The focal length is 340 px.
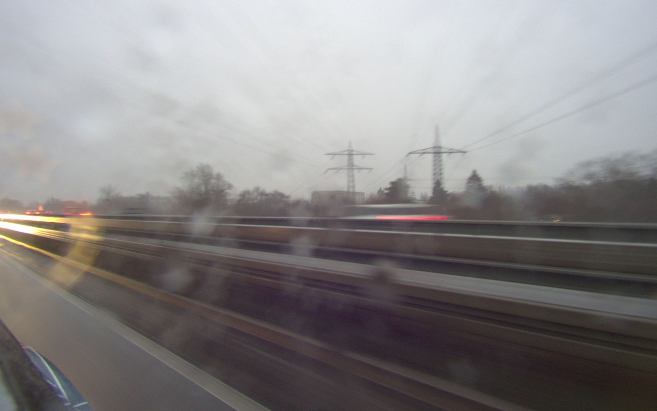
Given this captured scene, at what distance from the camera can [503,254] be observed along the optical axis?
2.59m

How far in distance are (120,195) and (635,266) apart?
74.5m

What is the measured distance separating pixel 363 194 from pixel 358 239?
4.82ft

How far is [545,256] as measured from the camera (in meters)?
2.45

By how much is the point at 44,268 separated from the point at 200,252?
12.5ft

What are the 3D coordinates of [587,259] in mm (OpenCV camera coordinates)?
(1766, 358, 2283)

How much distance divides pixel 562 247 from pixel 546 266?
181mm

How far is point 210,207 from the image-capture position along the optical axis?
3914 cm

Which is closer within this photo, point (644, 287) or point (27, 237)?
point (644, 287)

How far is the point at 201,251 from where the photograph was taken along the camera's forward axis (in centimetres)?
1086

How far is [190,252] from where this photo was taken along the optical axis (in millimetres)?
10528

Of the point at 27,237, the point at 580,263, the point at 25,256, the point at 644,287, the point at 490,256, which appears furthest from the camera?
the point at 27,237

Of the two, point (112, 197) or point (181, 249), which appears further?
point (112, 197)

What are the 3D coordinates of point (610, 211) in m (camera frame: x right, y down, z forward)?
(2.76, 0.07, 3.28)

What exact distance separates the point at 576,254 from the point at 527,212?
52.9 inches

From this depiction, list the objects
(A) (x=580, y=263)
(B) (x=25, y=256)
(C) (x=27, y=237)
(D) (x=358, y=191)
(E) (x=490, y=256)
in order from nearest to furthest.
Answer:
1. (A) (x=580, y=263)
2. (E) (x=490, y=256)
3. (D) (x=358, y=191)
4. (B) (x=25, y=256)
5. (C) (x=27, y=237)

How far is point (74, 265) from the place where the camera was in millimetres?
9132

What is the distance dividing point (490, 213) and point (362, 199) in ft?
5.58

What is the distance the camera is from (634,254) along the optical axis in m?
2.13

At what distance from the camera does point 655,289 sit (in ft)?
10.0

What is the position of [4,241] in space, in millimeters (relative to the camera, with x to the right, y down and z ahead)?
(-16028, 1832, 17160)

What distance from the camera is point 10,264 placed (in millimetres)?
9788

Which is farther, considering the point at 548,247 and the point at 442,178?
the point at 442,178
